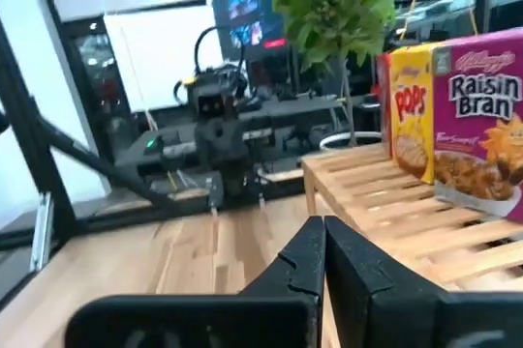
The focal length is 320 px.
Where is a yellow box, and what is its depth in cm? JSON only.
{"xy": [412, 58], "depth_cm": 28.3}
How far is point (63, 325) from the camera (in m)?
0.420
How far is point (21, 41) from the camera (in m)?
2.489
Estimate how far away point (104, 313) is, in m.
0.035
